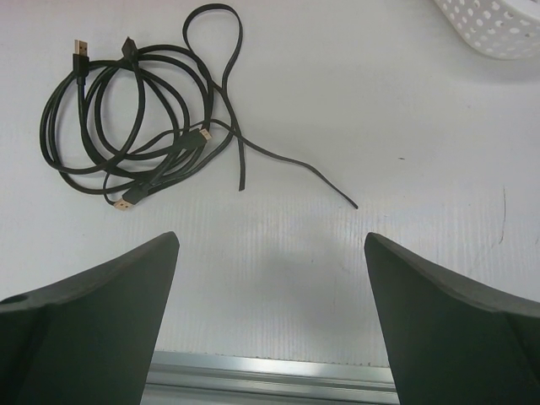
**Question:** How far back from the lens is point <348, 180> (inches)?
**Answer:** 11.9

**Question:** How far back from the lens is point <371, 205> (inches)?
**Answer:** 11.7

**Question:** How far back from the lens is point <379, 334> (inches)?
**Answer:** 11.1

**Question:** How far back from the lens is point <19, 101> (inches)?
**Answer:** 13.9

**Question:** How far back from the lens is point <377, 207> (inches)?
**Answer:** 11.6

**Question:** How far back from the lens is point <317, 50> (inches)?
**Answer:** 12.9

